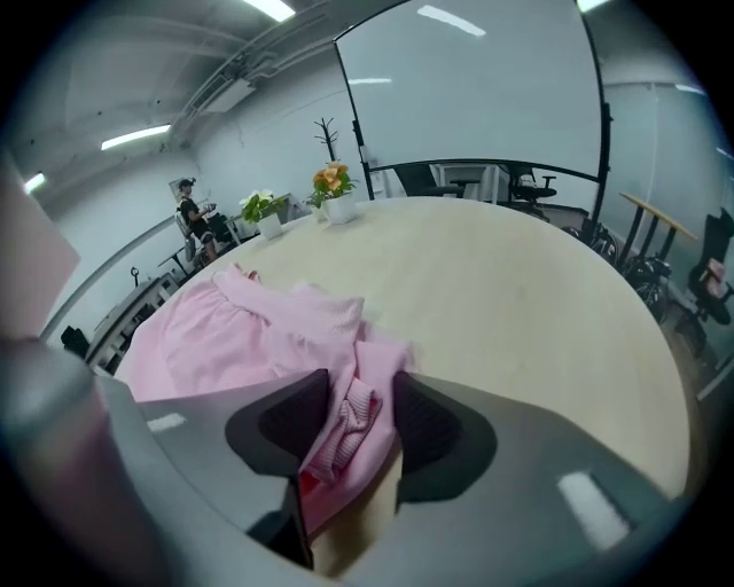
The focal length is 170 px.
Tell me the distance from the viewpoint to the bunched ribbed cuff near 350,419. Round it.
9cm
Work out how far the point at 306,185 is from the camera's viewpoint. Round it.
278cm
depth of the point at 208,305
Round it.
16cm
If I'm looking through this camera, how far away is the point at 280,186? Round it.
290cm
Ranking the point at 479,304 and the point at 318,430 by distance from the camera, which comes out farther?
the point at 479,304
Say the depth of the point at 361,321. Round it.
14cm
